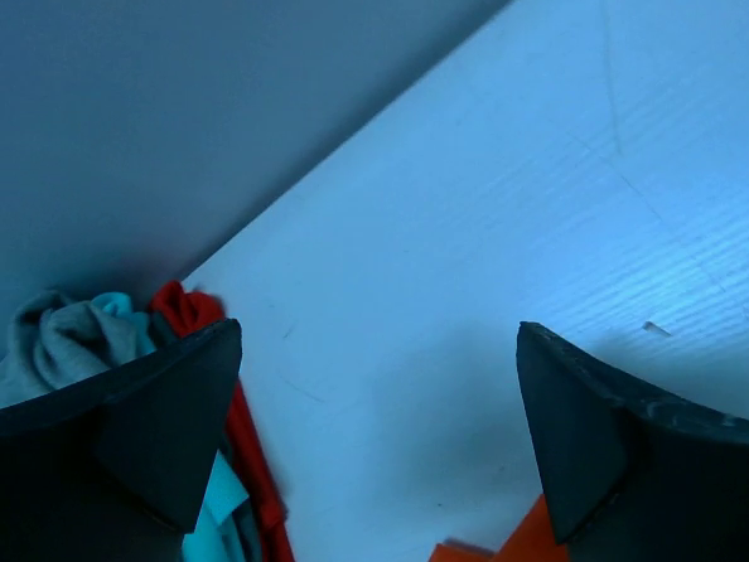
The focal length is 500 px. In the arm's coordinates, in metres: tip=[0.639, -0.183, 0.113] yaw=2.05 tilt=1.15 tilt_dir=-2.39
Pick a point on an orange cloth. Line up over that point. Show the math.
Orange cloth: pixel (531, 552)
Going straight down, the gripper lands at: (487, 345)
Offset right in the image: about 0.019 m
Offset up in the image: about -0.083 m
Image right, in the arm's axes = (cos(yaw), sin(yaw)) = (cos(2.05), sin(2.05)) = (-0.461, 0.887)
Image up, in the arm's axes = (-sin(yaw), cos(yaw)) = (-0.887, -0.461)
Move = offset right * image right + offset up * image up = 0.019 * (-0.461, 0.887) + (-0.083) * (-0.887, -0.461) = (0.065, 0.055) m
New position = tip + move = (0.639, -0.183) + (0.065, 0.055) = (0.704, -0.128) m
Distance to move = sqrt(0.065^2 + 0.055^2) = 0.085 m
Lined up to begin with (within 0.02 m)? 0.085 >= 0.02, so no
